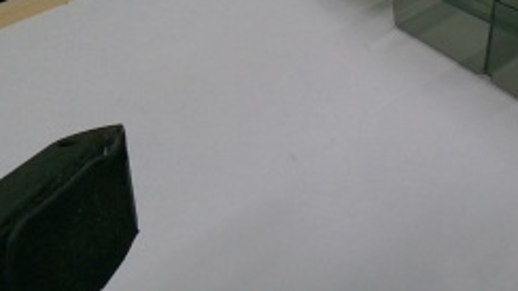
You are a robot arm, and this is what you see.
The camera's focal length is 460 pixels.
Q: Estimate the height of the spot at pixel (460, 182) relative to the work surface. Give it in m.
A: Its height is 0.000 metres.
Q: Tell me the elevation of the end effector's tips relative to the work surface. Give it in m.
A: The drop is 0.060 metres.
